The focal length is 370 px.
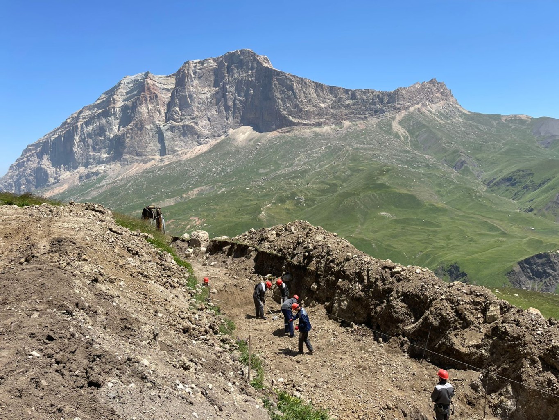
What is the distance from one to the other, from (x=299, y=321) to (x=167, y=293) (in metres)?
5.61

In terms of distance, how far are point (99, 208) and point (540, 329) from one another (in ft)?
75.5

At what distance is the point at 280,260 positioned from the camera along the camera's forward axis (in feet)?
81.0

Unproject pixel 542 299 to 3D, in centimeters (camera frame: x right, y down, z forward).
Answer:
(4368, 1489, 6219)

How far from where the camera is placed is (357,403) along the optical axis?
12.1 metres

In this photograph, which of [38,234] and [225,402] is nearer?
[225,402]

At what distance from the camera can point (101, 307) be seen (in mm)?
10586

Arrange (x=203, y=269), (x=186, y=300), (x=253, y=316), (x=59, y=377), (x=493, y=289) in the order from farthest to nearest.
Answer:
(x=493, y=289) > (x=203, y=269) > (x=253, y=316) > (x=186, y=300) > (x=59, y=377)

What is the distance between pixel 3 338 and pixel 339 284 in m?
14.8

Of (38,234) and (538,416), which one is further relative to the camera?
(38,234)

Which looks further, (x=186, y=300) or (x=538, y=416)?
(x=186, y=300)

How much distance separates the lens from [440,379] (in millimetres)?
11742

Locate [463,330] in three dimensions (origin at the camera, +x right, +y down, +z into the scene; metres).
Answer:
(7.12, 4.65, 14.45)

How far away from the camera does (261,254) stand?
26.0 m

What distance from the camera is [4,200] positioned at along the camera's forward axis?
829 inches

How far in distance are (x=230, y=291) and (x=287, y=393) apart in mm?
10555

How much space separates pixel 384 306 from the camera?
1695 cm

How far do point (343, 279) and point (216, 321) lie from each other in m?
7.25

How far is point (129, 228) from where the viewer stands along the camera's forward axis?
2244 cm

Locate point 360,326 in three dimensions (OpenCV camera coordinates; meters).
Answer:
(3.76, 5.44, 17.44)

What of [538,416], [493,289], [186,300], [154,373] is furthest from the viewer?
[493,289]

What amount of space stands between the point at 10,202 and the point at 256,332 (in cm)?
1597

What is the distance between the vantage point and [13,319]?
830 centimetres
